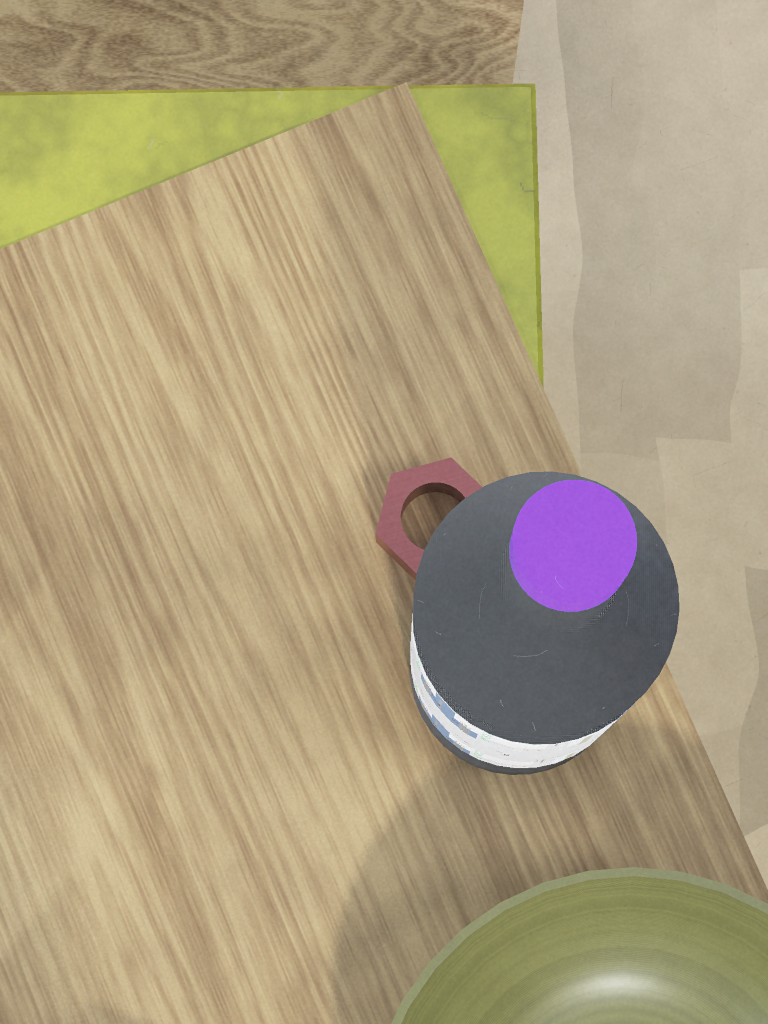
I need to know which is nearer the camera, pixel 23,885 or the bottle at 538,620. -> bottle at 538,620
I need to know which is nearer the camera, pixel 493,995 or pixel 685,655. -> pixel 493,995
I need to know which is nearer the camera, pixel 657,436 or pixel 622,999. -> pixel 622,999
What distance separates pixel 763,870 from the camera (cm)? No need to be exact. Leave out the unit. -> 168
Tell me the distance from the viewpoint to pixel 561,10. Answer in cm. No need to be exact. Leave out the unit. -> 178
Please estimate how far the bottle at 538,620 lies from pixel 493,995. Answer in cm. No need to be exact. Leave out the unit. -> 26
